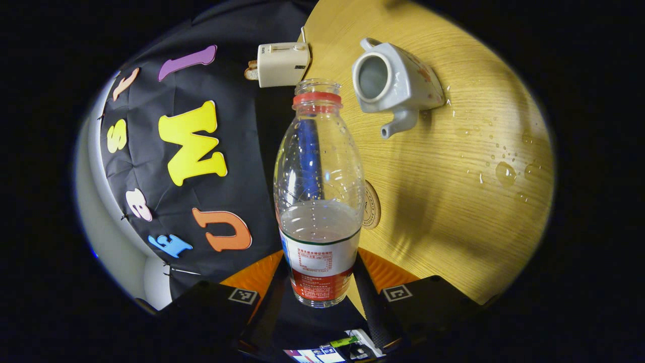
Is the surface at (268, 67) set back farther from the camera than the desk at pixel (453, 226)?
yes
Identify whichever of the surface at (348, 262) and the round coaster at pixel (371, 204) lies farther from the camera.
The more distant is the round coaster at pixel (371, 204).
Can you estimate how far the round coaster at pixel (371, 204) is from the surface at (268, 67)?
It comes to 43.6 cm.
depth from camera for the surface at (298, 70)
I'd estimate 33.2 cm.
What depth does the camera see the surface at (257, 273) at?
Somewhere near 9.6 cm.
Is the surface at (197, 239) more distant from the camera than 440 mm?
yes
